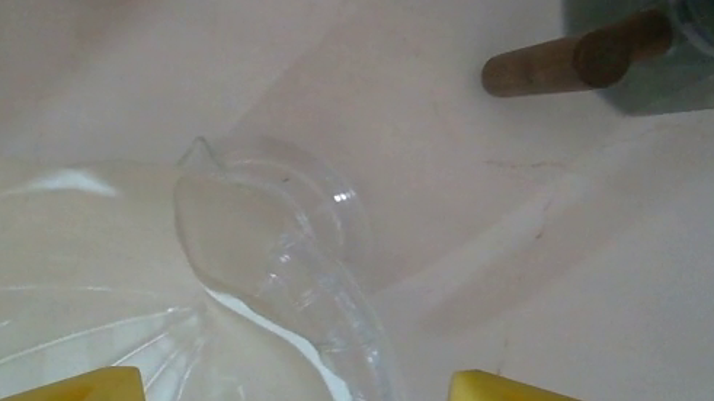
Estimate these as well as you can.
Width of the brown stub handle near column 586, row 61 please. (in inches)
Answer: 0.7 inches.
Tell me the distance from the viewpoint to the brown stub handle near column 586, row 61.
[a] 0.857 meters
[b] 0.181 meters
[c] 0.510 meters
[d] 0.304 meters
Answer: [b]
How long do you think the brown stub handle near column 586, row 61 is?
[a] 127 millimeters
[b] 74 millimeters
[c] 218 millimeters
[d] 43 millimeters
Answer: [b]
